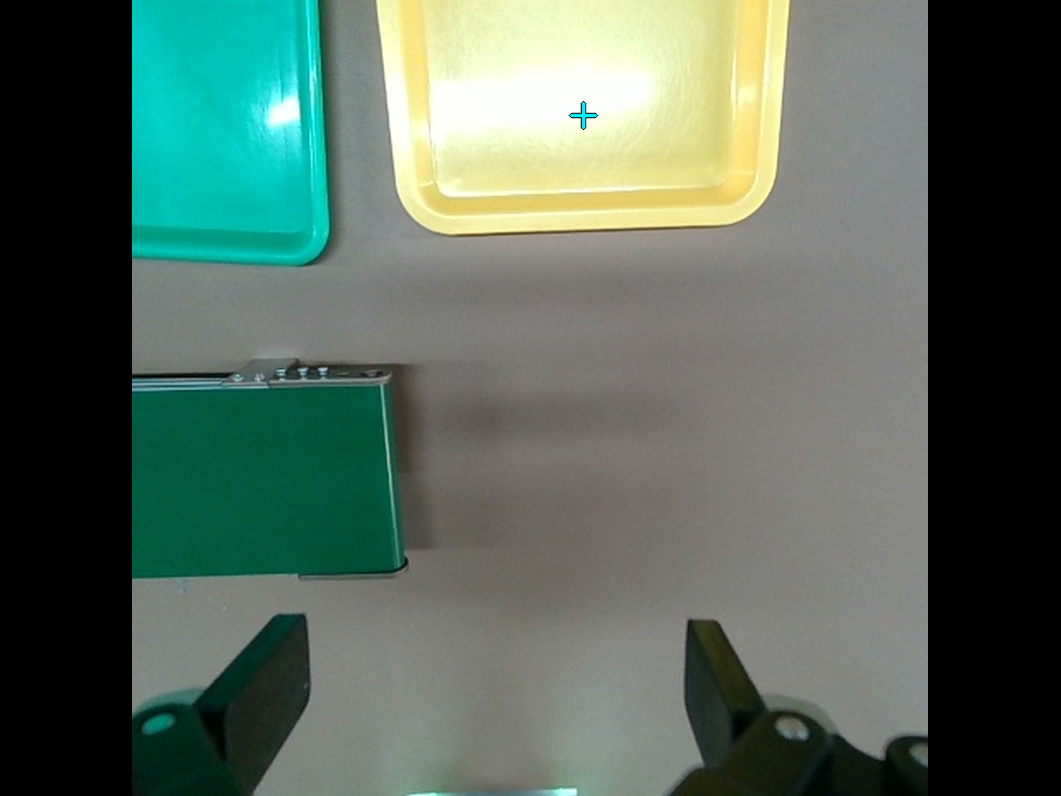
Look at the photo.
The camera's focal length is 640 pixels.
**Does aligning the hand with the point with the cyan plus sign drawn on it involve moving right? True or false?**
true

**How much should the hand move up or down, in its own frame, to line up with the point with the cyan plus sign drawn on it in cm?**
up by 22.7 centimetres

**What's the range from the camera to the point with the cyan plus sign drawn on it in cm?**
roughly 45.4 centimetres

